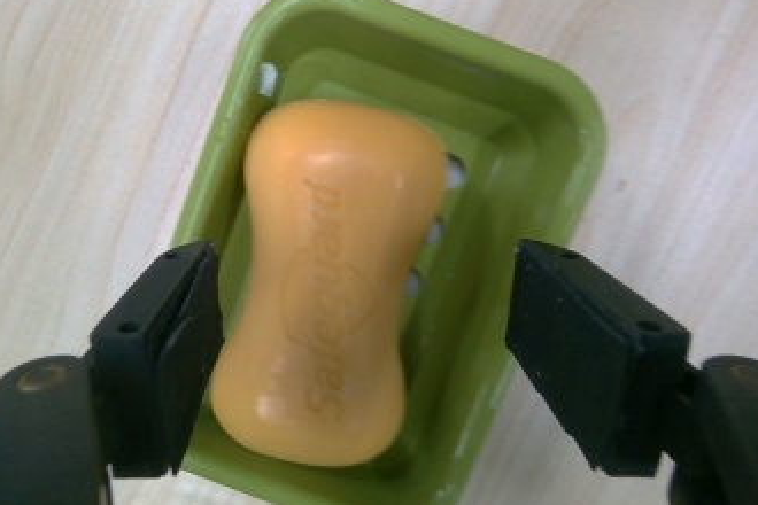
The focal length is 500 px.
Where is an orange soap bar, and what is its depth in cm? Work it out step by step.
Location: (329, 278)
Edge pixels: (290, 459), (360, 103)
Span in pixels = √((360 - 290)² + (459 - 103)²) = 363 px
Real span ≈ 8.7 cm
Distance = focal length · real span / span in pixels = 500 · 8.7 / 363 = 12.0 cm
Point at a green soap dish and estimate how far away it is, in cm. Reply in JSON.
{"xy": [545, 161], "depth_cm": 13.4}
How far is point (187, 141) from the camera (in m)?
0.158
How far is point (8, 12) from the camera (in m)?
0.157
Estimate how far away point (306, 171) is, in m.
0.115
